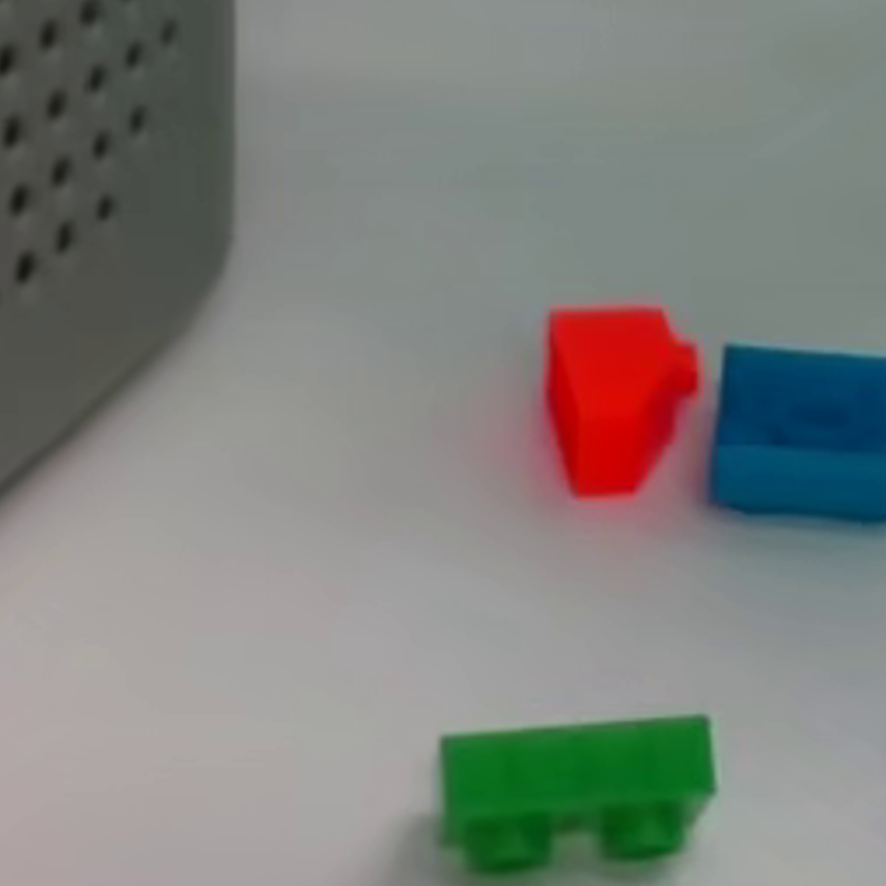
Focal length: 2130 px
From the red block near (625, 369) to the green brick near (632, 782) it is 9.4 cm.
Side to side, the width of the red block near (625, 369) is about 2.0 cm.
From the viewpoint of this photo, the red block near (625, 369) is 33.0 cm away.
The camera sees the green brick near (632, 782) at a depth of 24.6 cm.
